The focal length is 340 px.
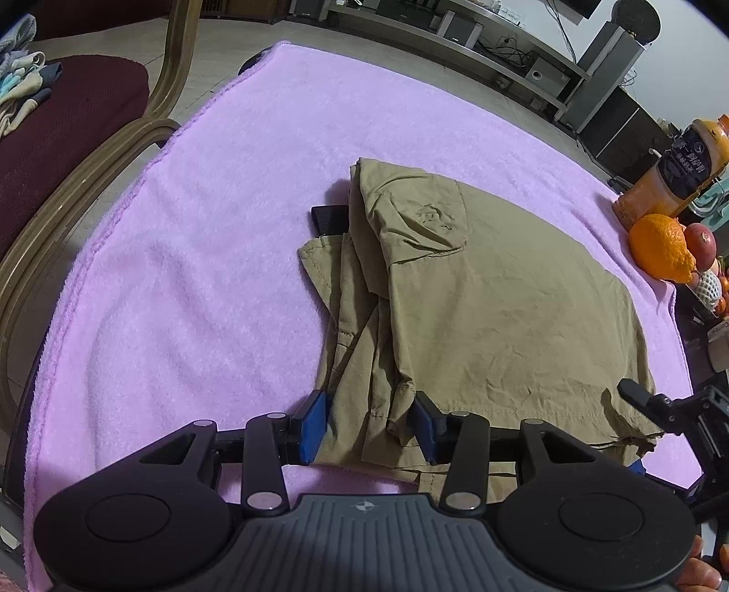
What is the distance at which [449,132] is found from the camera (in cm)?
34.7

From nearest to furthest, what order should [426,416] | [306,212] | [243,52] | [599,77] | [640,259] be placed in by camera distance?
[426,416] → [306,212] → [640,259] → [243,52] → [599,77]

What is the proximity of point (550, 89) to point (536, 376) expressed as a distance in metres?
2.362

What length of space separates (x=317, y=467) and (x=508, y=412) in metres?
0.099

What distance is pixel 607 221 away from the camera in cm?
40.6

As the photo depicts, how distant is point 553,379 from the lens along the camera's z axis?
0.176m

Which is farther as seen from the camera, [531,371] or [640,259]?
[640,259]

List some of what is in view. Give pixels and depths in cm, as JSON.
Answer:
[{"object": "khaki garment", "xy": [492, 292], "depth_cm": 18.8}, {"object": "pink towel", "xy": [192, 273], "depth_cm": 17.2}]

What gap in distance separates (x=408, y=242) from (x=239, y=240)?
0.333ft

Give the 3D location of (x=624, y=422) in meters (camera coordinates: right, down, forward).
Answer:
(0.169, 0.066, 0.169)

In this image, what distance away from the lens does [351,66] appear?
37.1cm

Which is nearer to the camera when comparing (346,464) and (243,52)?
(346,464)

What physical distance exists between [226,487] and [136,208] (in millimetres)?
183

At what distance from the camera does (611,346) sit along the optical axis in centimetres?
22.0

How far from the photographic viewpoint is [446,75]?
1538 millimetres

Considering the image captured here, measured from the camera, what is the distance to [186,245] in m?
0.179

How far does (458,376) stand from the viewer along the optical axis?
0.164 m

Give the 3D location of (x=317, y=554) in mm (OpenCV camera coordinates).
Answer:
(-9, 40, 48)
